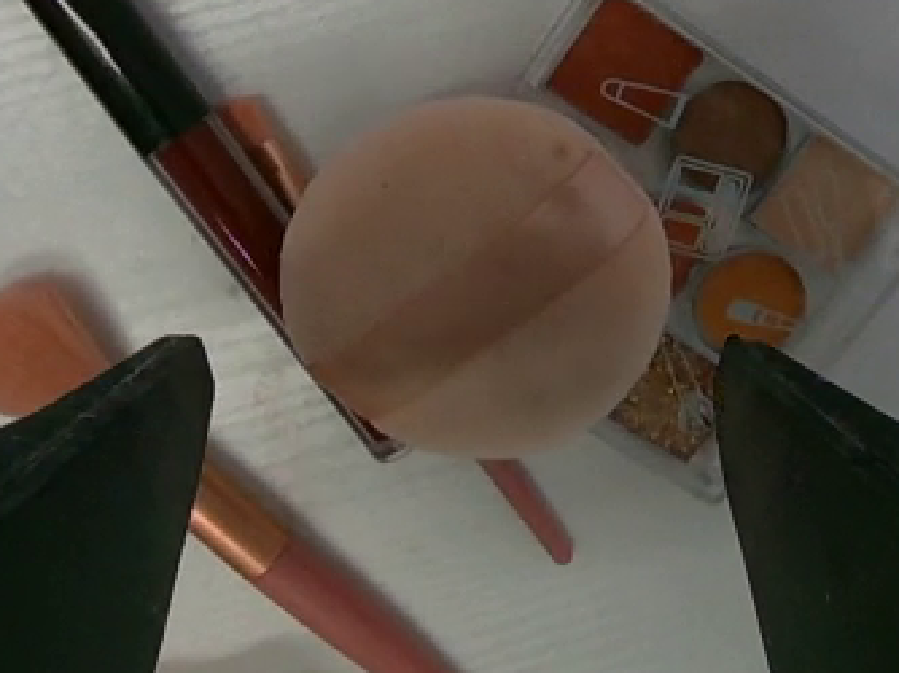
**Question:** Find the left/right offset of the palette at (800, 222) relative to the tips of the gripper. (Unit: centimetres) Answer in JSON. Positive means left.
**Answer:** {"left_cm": -5.6}

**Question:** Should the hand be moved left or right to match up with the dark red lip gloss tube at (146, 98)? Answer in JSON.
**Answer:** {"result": "left"}

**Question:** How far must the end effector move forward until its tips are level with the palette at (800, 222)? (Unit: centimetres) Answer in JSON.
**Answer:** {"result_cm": 3.1}

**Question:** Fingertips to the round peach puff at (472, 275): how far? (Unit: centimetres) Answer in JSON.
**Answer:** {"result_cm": 1.5}

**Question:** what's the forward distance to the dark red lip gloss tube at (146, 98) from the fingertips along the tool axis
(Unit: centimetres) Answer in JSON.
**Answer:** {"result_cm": 3.9}

